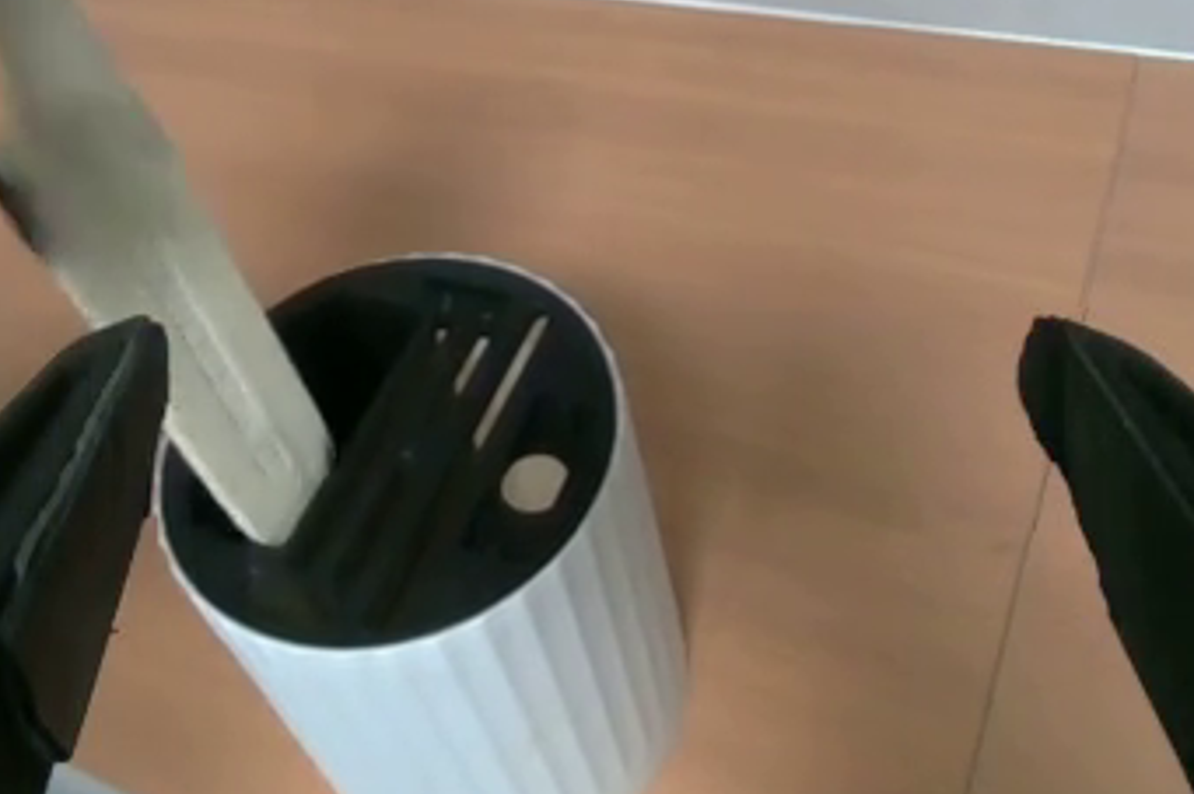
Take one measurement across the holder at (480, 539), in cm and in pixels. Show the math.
True span ≈ 14.4 cm
Opposite edges: (267, 698), (632, 426)
Span in pixels = sqrt((632 - 267)^2 + (698 - 426)^2) = 455 px
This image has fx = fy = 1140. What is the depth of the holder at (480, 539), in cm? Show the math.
Depth = focal length * true span / span in pixels = 1140 * 14.4 / 455 = 36.1 cm
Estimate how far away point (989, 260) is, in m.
0.632
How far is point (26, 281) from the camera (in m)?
0.776
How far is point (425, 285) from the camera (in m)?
0.389
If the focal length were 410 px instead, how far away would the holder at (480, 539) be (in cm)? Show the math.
Depth = focal length * true span / span in pixels = 410 * 14.4 / 455 = 13.0 cm
